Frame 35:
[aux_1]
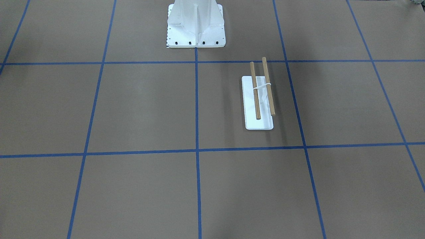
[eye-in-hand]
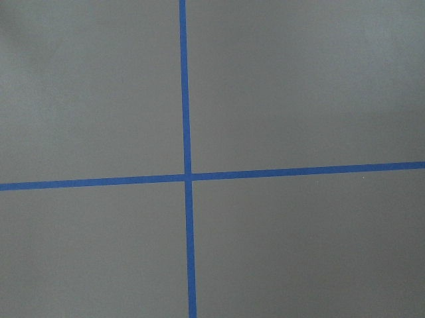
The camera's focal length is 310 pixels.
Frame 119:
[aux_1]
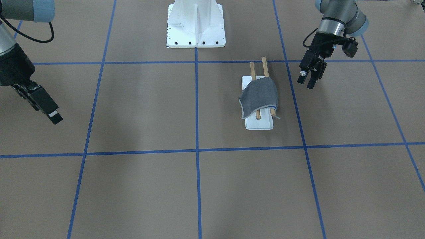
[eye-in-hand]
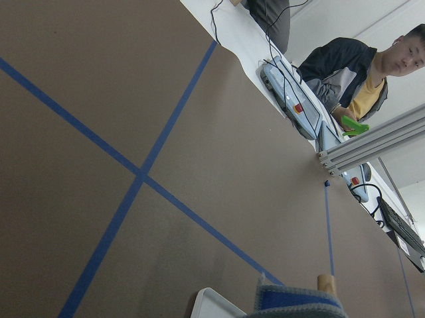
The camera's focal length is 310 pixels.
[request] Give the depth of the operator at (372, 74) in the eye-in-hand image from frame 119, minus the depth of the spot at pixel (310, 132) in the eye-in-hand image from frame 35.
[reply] 111.3 cm
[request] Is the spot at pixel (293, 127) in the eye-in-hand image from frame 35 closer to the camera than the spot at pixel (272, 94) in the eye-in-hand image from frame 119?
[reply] yes
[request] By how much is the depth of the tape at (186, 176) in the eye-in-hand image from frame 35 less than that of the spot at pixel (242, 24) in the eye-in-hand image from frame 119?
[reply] 70.2 cm
